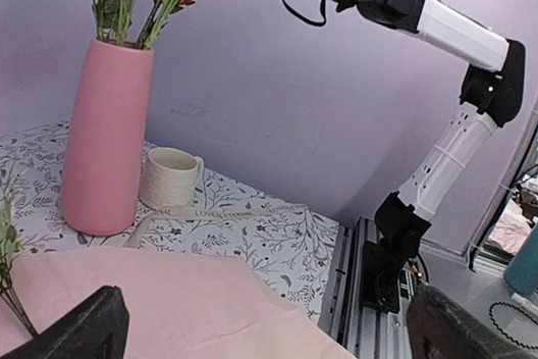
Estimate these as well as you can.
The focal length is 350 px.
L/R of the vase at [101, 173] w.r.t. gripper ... left
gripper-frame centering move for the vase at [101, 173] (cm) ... 21.7 left, then 13.9 down
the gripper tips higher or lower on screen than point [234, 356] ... higher
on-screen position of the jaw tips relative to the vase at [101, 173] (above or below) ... below
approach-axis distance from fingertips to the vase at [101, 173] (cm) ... 29.2
